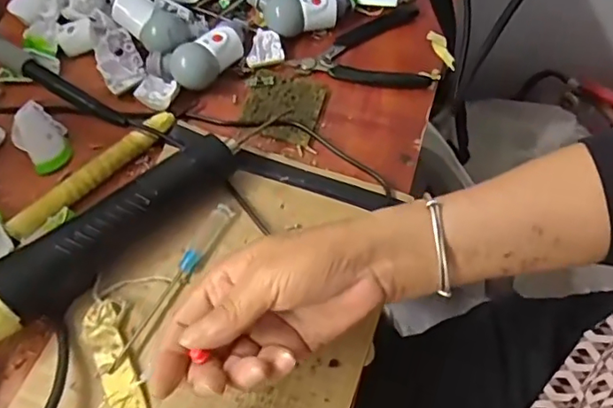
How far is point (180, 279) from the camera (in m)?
0.37
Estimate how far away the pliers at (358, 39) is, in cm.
48.3
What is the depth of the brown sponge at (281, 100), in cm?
45.1
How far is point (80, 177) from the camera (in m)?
0.40
